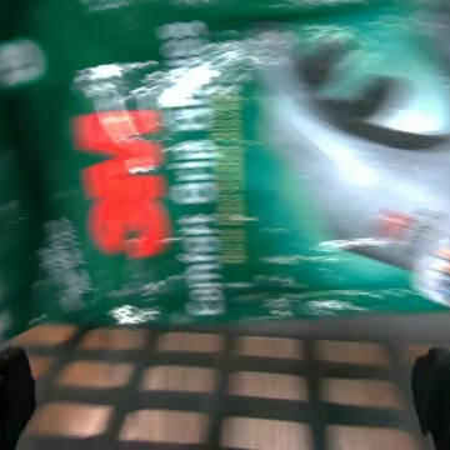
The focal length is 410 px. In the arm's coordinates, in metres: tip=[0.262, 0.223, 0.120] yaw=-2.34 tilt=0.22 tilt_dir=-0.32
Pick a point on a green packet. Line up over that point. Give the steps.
Green packet: at (224, 160)
Going straight down, the gripper lands at: (245, 264)
Error right in the image ≈ -0.009 m
Error up in the image ≈ 0.042 m
Image right, in the arm's axes = (cos(yaw), sin(yaw)) = (cos(-2.34), sin(-2.34)) = (-0.696, -0.718)
Image up, in the arm's axes = (-sin(yaw), cos(yaw)) = (0.718, -0.696)
Move = error right · image right + error up · image up = -0.009 · (-0.696, -0.718) + 0.042 · (0.718, -0.696) = (0.036, -0.023) m
New position = tip + move = (0.262, 0.223) + (0.036, -0.023) = (0.298, 0.200) m
Distance to move = √(0.036² + (-0.023)²) = 0.043 m
Already lined up (within 0.02 m)? 0.043 ≥ 0.02, so no
